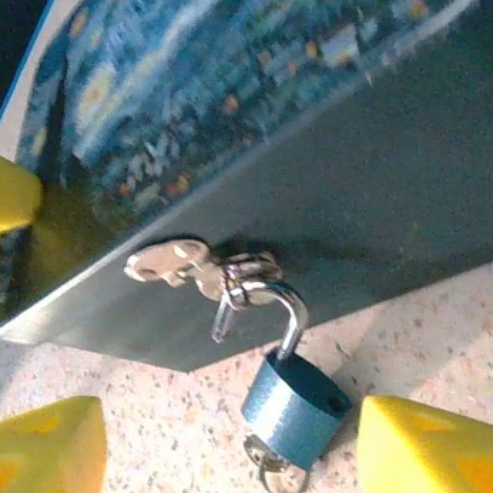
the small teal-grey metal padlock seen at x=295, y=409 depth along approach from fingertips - 34 millimeters
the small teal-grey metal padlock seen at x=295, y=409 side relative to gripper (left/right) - Right
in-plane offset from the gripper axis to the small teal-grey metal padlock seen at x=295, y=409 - Right by 16 millimeters and down by 31 millimeters
